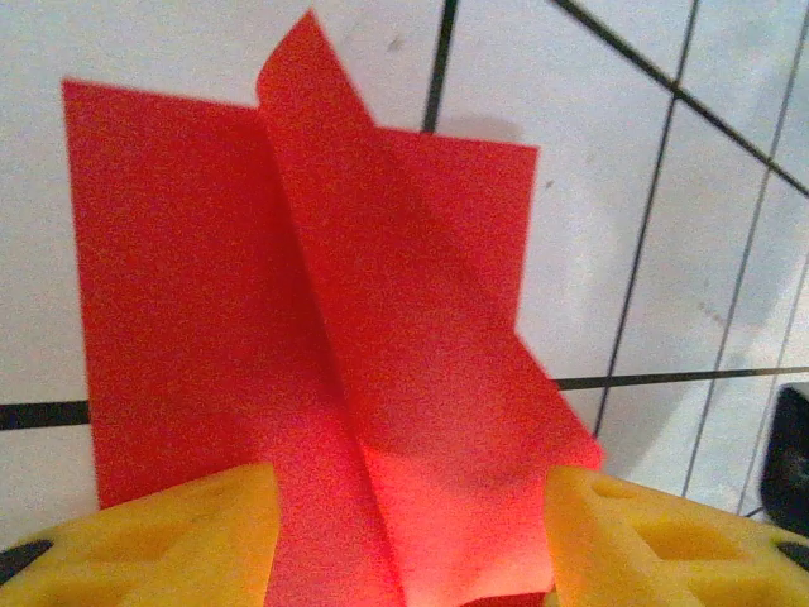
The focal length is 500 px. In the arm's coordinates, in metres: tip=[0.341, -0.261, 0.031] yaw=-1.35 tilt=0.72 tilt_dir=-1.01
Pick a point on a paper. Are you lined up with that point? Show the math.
Paper: at (317, 318)
Spot straight below the gripper: (371, 461)
Error right in the picture ≈ -0.007 m
Error up in the picture ≈ 0.030 m
Picture right, in the arm's axes = (cos(yaw), sin(yaw)) = (cos(-1.35), sin(-1.35)) = (0.219, -0.976)
Picture up, in the arm's axes = (-sin(yaw), cos(yaw)) = (0.976, 0.219)
Move = error right × picture right + error up × picture up = -0.007 × (0.219, -0.976) + 0.030 × (0.976, 0.219) = (0.028, 0.013) m
Target = tip + move = (0.341, -0.261) + (0.028, 0.013) = (0.369, -0.248) m
Distance to move = √(0.028² + 0.013²) = 0.031 m
Lined up (within 0.02 m)? 0.031 ≥ 0.02, so no
